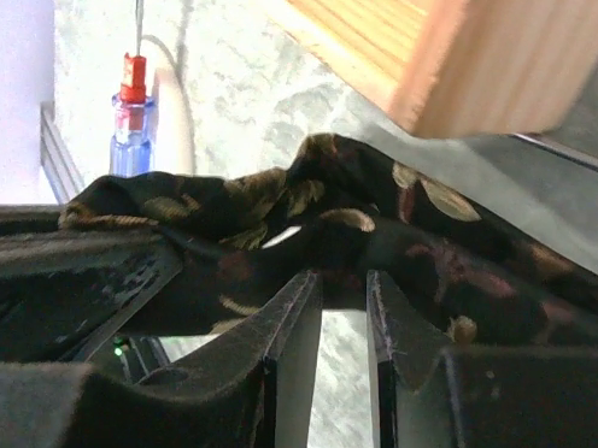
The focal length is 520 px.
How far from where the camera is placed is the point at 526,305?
0.11m

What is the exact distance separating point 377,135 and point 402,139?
0.01 meters

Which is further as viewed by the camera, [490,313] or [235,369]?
[490,313]

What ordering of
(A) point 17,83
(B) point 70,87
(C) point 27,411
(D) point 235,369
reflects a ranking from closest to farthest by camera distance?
(C) point 27,411
(D) point 235,369
(B) point 70,87
(A) point 17,83

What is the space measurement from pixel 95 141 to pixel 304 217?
0.32 metres

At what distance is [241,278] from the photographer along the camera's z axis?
0.456 feet

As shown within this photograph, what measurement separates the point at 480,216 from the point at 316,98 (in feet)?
0.27

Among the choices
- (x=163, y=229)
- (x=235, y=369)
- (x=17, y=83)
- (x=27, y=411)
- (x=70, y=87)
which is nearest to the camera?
(x=27, y=411)

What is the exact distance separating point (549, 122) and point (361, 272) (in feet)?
0.21

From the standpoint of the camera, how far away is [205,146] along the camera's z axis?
26.2 centimetres

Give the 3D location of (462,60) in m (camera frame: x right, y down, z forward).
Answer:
(0.025, -0.025, 0.077)

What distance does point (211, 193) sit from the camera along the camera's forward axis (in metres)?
0.13

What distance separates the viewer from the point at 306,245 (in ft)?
0.47

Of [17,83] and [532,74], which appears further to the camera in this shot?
[17,83]

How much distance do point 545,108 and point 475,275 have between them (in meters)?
0.04

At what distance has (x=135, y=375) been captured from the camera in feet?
1.20

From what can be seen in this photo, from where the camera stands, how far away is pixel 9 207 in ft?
0.40

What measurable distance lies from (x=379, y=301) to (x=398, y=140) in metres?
0.06

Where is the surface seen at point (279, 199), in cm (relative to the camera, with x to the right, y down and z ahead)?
(-0.5, -0.7, 14.6)

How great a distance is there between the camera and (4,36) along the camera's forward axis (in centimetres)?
48.1

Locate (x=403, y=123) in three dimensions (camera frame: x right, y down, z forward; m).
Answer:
(0.017, -0.017, 0.084)

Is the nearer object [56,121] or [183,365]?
[183,365]

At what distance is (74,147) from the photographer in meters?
0.48
